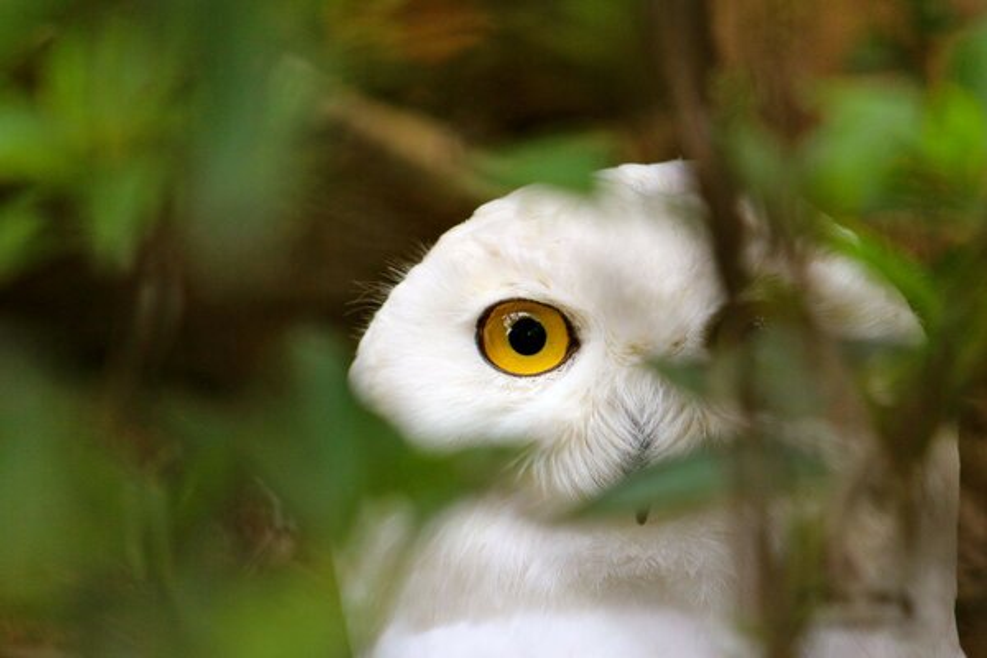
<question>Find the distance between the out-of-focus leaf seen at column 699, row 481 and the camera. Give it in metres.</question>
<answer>0.534</answer>
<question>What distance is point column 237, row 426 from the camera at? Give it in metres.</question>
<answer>0.560</answer>
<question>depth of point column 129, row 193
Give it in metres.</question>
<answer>0.572</answer>
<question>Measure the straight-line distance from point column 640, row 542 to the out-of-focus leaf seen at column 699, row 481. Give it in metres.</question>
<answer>0.247</answer>
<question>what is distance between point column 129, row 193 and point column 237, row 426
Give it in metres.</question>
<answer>0.058</answer>
